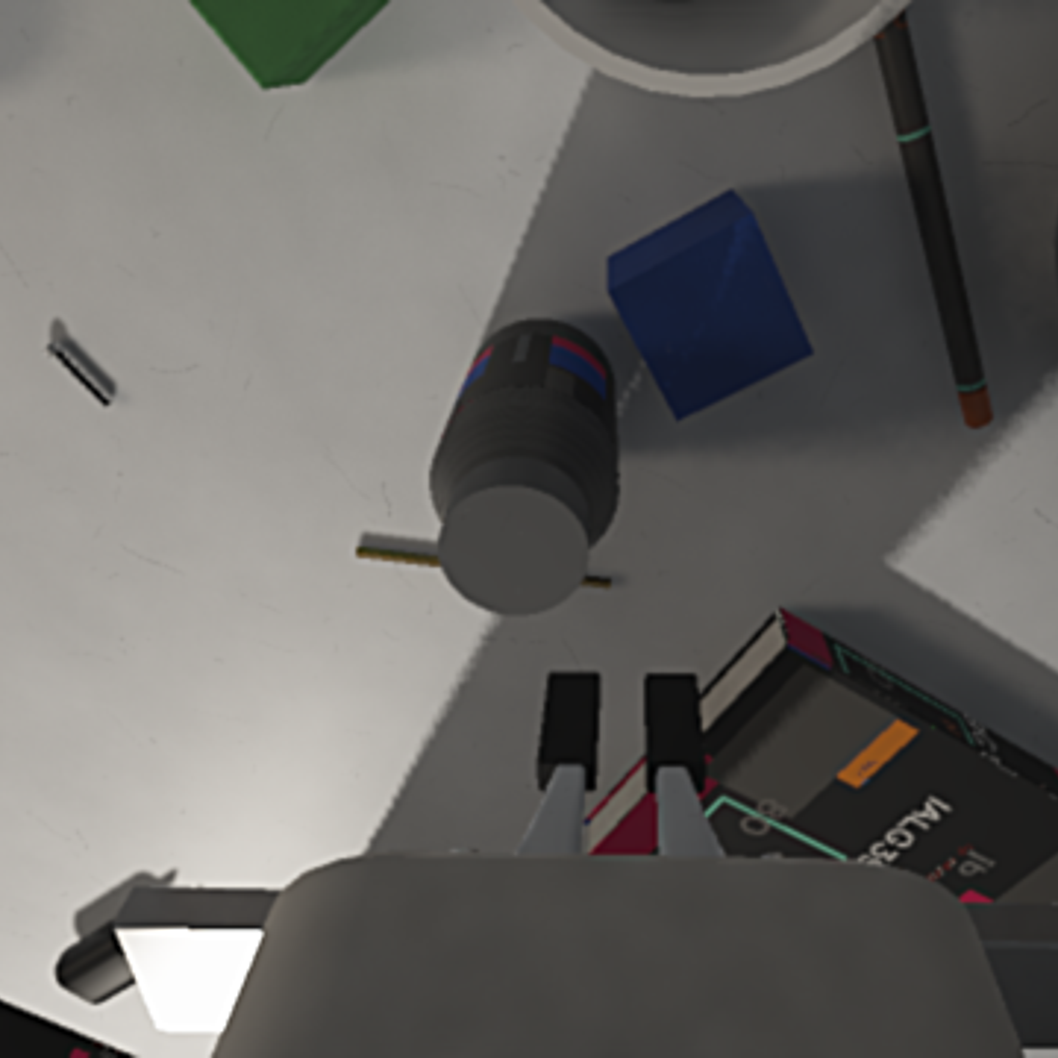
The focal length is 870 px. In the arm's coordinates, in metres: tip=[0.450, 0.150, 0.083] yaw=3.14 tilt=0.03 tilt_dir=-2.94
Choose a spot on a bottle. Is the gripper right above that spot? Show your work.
Bottle: pixel (527, 468)
Going straight down, the gripper lands at: (614, 430)
Error right in the picture ≈ -0.019 m
Error up in the picture ≈ 0.027 m, after correcting for the viewing angle (in raw pixels, the point is below the landing spot)
Picture right, in the arm's axes = (cos(yaw), sin(yaw)) = (cos(3.14), sin(3.14)) = (-1.000, 0.002)
Picture up, in the arm's axes = (-sin(yaw), cos(yaw)) = (-0.002, -1.000)
Move = error right × picture right + error up × picture up = -0.019 × (-1.000, 0.002) + 0.027 × (-0.002, -1.000) = (0.019, -0.027) m
New position = tip + move = (0.450, 0.150) + (0.019, -0.027) = (0.469, 0.123) m
Distance to move = √(0.019² + (-0.027)²) = 0.033 m
Lined up (within 0.02 m)? 0.033 ≥ 0.02, so no
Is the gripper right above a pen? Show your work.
Pen: pixel (933, 216)
Going straight down, the gripper lands at: (614, 430)
Error right in the picture ≈ 0.080 m
Error up in the picture ≈ 0.061 m
Picture right, in the arm's axes = (cos(yaw), sin(yaw)) = (cos(3.14), sin(3.14)) = (-1.000, 0.002)
Picture up, in the arm's axes = (-sin(yaw), cos(yaw)) = (-0.002, -1.000)
Move = error right × picture right + error up × picture up = 0.080 × (-1.000, 0.002) + 0.061 × (-0.002, -1.000) = (-0.080, -0.061) m
New position = tip + move = (0.450, 0.150) + (-0.080, -0.061) = (0.370, 0.089) m
Distance to move = √((-0.080)² + (-0.061)²) = 0.101 m
Lined up (within 0.02 m)? 0.101 ≥ 0.02, so no
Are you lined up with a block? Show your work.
Block: pixel (706, 304)
Going straight down, the gripper lands at: (614, 430)
Error right in the picture ≈ 0.020 m
Error up in the picture ≈ 0.047 m
Picture right, in the arm's axes = (cos(yaw), sin(yaw)) = (cos(3.14), sin(3.14)) = (-1.000, 0.002)
Picture up, in the arm's axes = (-sin(yaw), cos(yaw)) = (-0.002, -1.000)
Move = error right × picture right + error up × picture up = 0.020 × (-1.000, 0.002) + 0.047 × (-0.002, -1.000) = (-0.020, -0.047) m
New position = tip + move = (0.450, 0.150) + (-0.020, -0.047) = (0.430, 0.103) m
Distance to move = √((-0.020)² + (-0.047)²) = 0.051 m
Lined up (within 0.02 m)? 0.051 ≥ 0.02, so no
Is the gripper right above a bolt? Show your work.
Bolt: pixel (72, 368)
Going straight down, the gripper lands at: (614, 430)
Error right in the picture ≈ -0.153 m
Error up in the picture ≈ 0.020 m
Picture right, in the arm's axes = (cos(yaw), sin(yaw)) = (cos(3.14), sin(3.14)) = (-1.000, 0.002)
Picture up, in the arm's axes = (-sin(yaw), cos(yaw)) = (-0.002, -1.000)
Move = error right × picture right + error up × picture up = -0.153 × (-1.000, 0.002) + 0.020 × (-0.002, -1.000) = (0.153, -0.020) m
New position = tip + move = (0.450, 0.150) + (0.153, -0.020) = (0.603, 0.130) m
Distance to move = √(0.153² + (-0.020)²) = 0.154 m
Lined up (within 0.02 m)? 0.154 ≥ 0.02, so no
